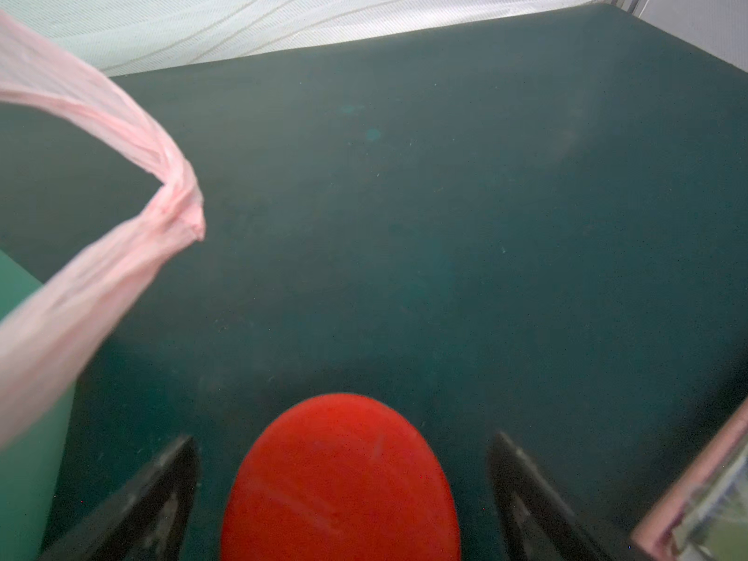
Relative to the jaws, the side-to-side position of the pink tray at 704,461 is 5 inches to the right.
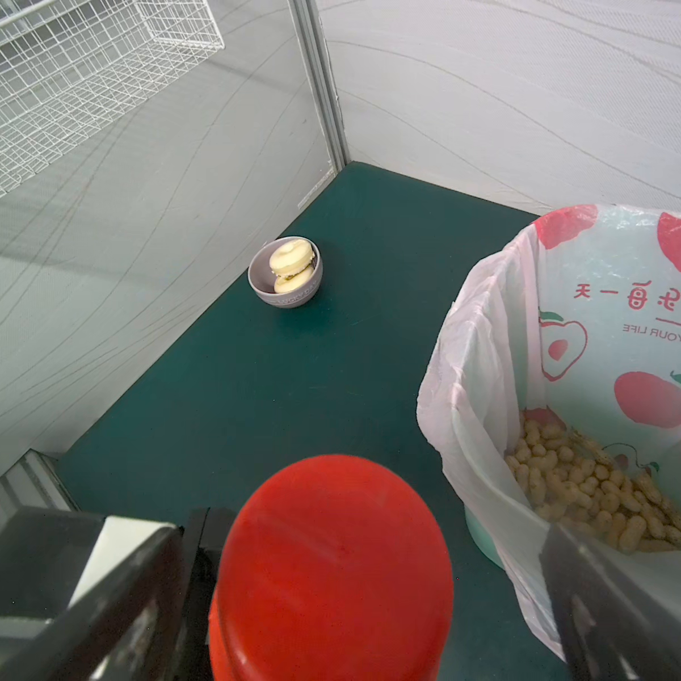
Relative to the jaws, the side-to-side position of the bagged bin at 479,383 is 3 inches to the right.
